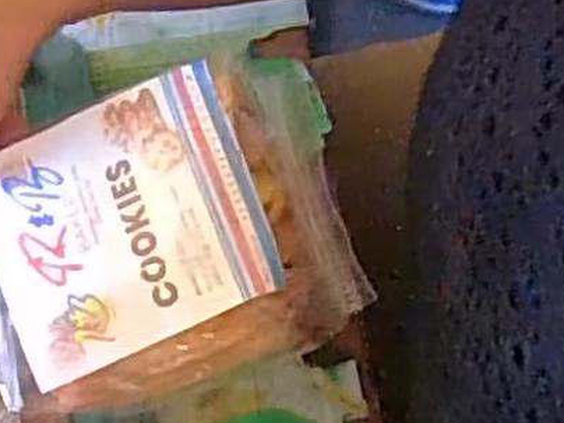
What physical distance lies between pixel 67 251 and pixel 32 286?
0.014m

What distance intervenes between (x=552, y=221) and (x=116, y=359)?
11.4 centimetres

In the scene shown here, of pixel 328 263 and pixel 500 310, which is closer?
pixel 500 310

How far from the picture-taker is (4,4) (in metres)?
0.244

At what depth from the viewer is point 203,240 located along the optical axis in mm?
245

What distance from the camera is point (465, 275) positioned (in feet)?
0.803

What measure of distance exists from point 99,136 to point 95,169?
1.0cm

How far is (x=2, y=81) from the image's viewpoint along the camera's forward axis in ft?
0.832

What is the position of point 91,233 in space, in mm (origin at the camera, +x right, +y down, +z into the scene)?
(-51, 6, 251)

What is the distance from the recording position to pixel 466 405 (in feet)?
0.783

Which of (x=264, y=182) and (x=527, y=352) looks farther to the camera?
(x=264, y=182)

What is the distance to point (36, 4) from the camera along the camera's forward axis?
0.250 metres

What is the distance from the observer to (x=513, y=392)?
0.741 ft

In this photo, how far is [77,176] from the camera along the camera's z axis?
25.6 centimetres

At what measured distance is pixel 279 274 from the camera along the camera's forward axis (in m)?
0.244

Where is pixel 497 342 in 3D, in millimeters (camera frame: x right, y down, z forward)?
(51, 31, 232)

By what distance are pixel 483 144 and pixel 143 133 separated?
90 millimetres

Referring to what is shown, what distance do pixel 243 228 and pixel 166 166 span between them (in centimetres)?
2.7

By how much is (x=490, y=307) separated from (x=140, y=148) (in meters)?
0.100

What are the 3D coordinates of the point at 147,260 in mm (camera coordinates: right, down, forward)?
(-35, 13, 246)
